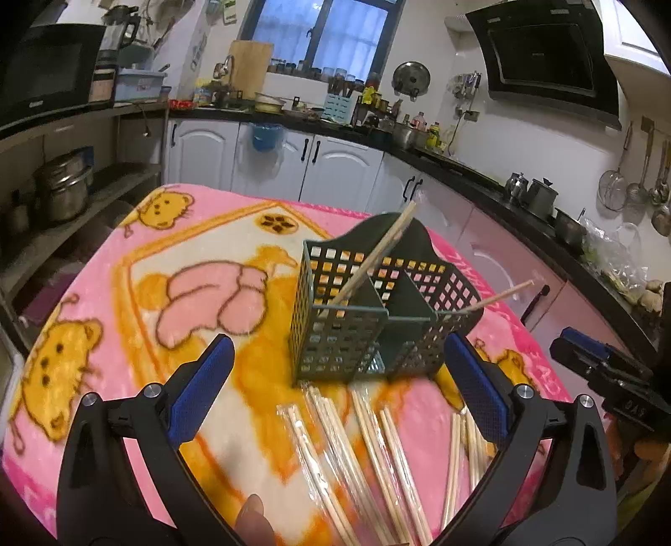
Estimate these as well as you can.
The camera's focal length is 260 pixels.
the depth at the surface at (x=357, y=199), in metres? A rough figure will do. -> It's about 1.49 m away.
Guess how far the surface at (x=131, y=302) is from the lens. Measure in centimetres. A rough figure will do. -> 24 cm or so.
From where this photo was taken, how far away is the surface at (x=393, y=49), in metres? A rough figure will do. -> 1.40 m from the camera.
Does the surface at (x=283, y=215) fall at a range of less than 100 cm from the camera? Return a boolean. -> true
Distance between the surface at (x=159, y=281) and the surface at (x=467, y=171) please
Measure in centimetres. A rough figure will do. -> They're about 115 cm apart.
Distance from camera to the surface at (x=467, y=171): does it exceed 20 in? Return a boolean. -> true
